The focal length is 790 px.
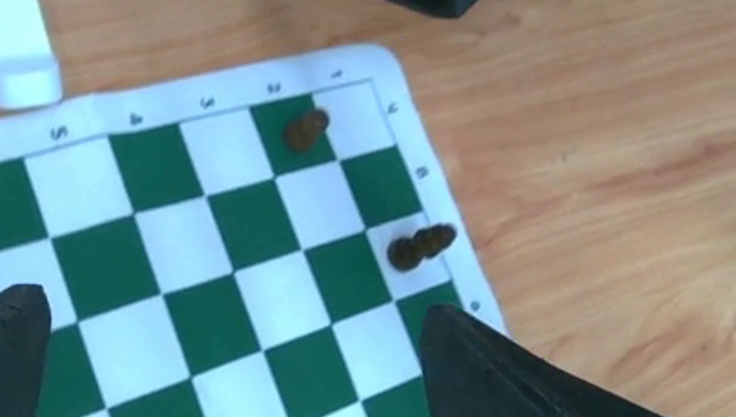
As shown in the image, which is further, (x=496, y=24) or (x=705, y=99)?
(x=705, y=99)

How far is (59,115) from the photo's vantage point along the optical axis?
32.6 centimetres

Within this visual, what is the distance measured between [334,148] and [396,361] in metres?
0.108

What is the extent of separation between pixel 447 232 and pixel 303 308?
0.074 m

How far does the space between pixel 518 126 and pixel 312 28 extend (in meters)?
0.133

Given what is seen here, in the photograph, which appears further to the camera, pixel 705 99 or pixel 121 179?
pixel 705 99

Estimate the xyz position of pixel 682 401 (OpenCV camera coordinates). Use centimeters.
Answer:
(17.0, 10.7, 46.4)

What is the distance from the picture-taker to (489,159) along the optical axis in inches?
17.58

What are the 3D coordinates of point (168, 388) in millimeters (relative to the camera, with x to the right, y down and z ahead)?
(-84, 75, 319)

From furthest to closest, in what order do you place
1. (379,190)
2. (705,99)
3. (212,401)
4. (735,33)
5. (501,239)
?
(735,33)
(705,99)
(501,239)
(379,190)
(212,401)

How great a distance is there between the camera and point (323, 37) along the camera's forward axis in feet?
1.358

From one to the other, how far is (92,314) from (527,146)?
10.39 inches

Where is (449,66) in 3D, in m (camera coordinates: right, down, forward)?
(0.043, -0.079, 0.452)

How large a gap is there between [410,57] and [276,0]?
0.268 ft

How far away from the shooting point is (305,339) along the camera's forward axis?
35.8 centimetres

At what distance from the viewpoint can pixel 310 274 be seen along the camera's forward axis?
14.54 inches

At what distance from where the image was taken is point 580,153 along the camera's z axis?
48.3 centimetres

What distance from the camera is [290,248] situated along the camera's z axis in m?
0.368

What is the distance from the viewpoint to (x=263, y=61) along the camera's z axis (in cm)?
39.1

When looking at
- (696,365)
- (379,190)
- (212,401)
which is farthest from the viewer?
(696,365)

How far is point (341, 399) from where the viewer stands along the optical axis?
35.9 centimetres

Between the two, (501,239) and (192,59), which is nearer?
(192,59)

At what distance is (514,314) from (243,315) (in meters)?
0.151
